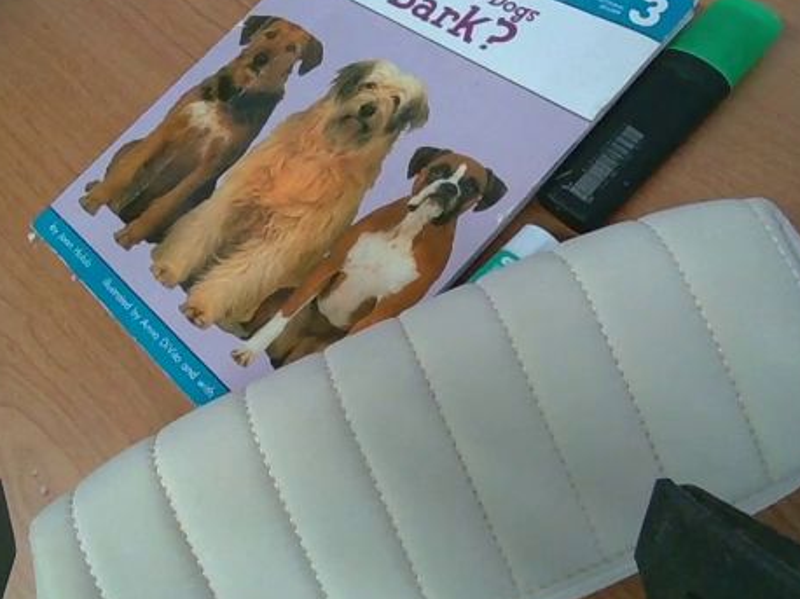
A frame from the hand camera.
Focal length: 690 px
To grasp the pouch @ 456,458, the jaws have to slide right.
The forward distance from the fingertips along the gripper's axis to the pouch @ 456,458 is 7 cm.
